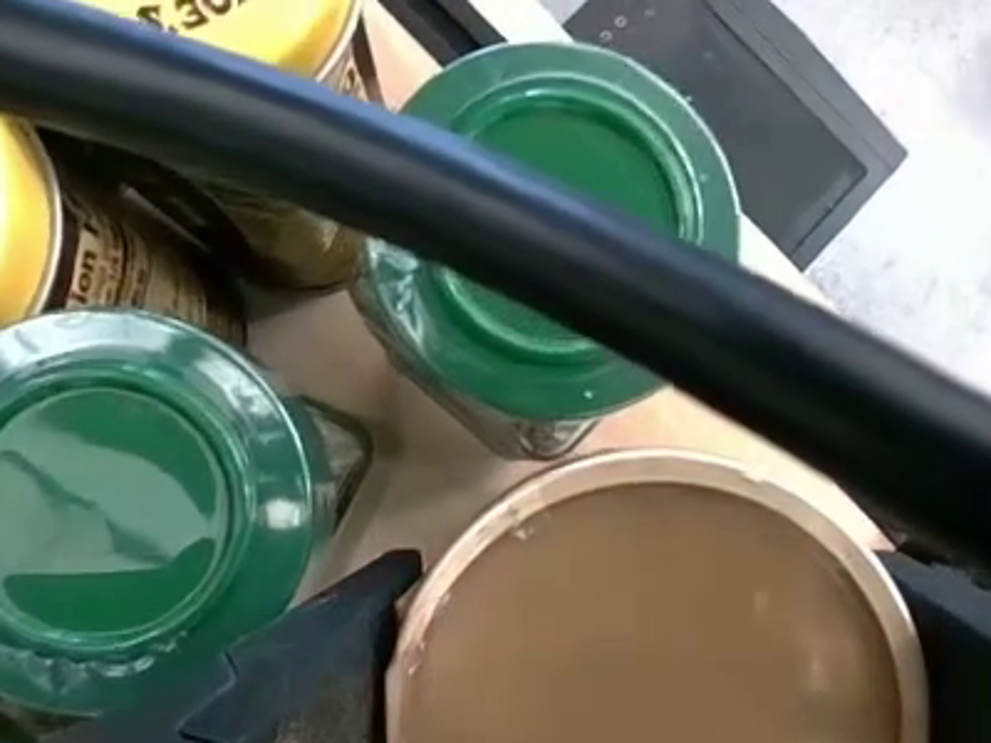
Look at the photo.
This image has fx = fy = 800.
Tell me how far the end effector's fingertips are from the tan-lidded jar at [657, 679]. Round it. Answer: 0.02 m
